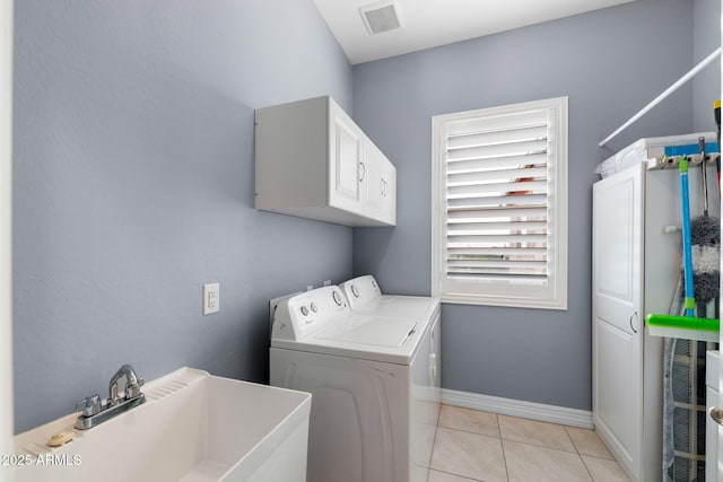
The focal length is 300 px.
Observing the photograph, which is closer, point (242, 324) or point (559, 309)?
point (242, 324)

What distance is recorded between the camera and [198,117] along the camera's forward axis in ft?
3.90

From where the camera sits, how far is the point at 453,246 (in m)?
2.49

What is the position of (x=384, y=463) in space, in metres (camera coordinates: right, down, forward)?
(0.09, 0.91, 1.22)

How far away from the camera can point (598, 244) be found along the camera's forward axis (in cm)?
201

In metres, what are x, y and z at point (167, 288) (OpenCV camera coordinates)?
(-0.69, 0.17, 1.07)

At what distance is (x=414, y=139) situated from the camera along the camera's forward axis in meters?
2.61

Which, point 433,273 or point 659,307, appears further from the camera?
point 433,273

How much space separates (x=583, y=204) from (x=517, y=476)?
6.01ft

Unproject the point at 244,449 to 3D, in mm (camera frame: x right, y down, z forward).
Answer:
(-378, 675, 964)

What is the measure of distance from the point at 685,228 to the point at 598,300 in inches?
31.6

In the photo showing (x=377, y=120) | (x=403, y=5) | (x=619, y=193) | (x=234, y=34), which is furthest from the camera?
(x=377, y=120)

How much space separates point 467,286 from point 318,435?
1621 mm

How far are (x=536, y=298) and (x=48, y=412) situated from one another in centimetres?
262

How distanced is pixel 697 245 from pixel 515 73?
1.68m

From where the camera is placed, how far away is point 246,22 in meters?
1.45

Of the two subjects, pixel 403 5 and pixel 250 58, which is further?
pixel 403 5

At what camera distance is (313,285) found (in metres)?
2.02

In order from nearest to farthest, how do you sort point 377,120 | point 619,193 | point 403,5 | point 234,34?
point 234,34, point 619,193, point 403,5, point 377,120

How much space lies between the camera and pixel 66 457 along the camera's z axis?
2.29 feet

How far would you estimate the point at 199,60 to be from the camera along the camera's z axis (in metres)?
1.20

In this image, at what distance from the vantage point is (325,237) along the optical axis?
221 cm

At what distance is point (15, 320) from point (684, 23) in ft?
12.0
